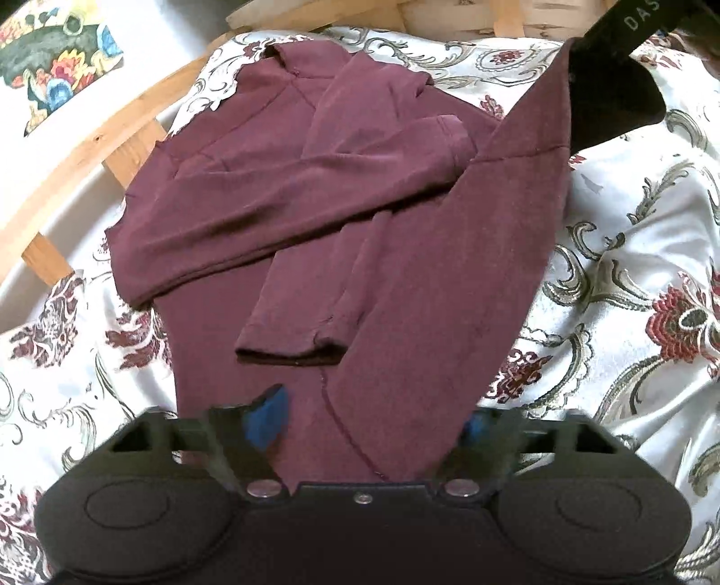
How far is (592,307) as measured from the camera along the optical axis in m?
0.150

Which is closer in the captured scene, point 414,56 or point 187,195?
point 187,195

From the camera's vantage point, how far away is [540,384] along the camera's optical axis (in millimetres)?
142

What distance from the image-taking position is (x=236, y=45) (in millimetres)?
378

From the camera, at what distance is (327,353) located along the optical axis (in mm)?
199

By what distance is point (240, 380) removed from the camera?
205 millimetres

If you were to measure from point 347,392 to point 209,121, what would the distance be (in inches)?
15.87

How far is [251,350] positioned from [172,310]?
96 millimetres

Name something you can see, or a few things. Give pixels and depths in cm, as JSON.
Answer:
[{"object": "floral bedspread", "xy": [630, 270], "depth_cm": 14.4}]

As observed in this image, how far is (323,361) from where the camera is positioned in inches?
7.75

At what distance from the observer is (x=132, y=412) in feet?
0.644

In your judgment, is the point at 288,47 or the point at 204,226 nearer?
the point at 204,226

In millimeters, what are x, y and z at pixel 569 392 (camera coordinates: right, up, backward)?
(95, -38, -133)

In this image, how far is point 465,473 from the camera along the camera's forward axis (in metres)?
0.064

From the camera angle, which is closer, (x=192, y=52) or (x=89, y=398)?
(x=89, y=398)

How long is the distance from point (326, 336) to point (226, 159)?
9.36 inches

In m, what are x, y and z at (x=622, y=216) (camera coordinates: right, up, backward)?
(0.190, 0.070, -0.187)

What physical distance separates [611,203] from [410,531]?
260 mm
